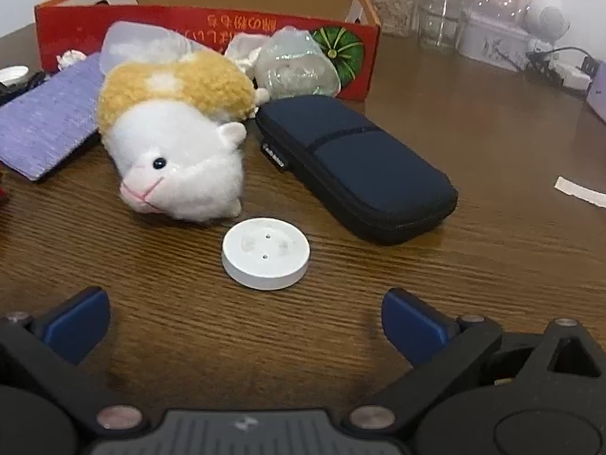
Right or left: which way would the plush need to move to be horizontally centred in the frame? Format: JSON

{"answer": "right"}

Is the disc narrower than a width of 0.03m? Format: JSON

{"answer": false}

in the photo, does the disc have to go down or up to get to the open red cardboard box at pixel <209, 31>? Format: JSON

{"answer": "up"}

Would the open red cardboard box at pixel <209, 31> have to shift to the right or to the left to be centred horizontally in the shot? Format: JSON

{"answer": "right"}

